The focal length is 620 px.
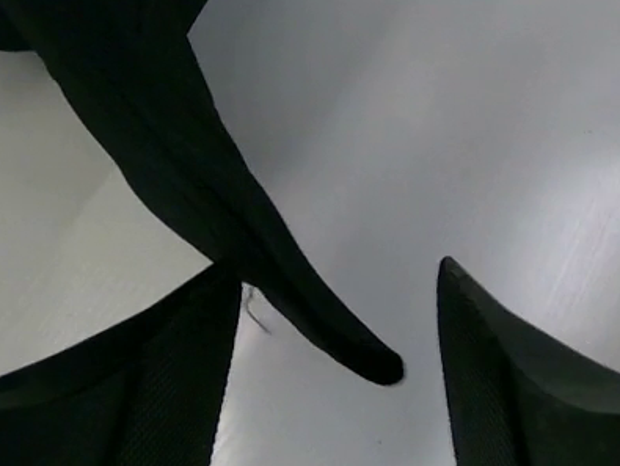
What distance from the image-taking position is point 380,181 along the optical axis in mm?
348

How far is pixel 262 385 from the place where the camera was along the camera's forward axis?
1.056 ft

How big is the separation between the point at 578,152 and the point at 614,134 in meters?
0.029

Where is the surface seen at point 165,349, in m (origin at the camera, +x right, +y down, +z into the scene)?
(-0.022, 0.018, 0.099)

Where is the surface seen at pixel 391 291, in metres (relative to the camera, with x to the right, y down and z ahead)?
(0.045, 0.031, 0.335)

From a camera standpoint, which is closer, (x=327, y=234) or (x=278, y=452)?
(x=278, y=452)

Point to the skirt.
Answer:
(328, 327)

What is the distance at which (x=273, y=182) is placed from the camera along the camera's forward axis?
34.5 cm

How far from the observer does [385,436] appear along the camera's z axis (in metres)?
0.319

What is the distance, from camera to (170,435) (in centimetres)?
10.2

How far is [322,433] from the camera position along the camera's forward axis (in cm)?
31.8

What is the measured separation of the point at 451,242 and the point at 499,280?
0.112ft

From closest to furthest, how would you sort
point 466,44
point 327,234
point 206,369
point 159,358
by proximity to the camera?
point 159,358 → point 206,369 → point 327,234 → point 466,44

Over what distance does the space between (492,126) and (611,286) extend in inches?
4.55

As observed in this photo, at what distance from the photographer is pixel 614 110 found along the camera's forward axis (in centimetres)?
36.7

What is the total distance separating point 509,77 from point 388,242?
0.430ft

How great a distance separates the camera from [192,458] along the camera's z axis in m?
0.116
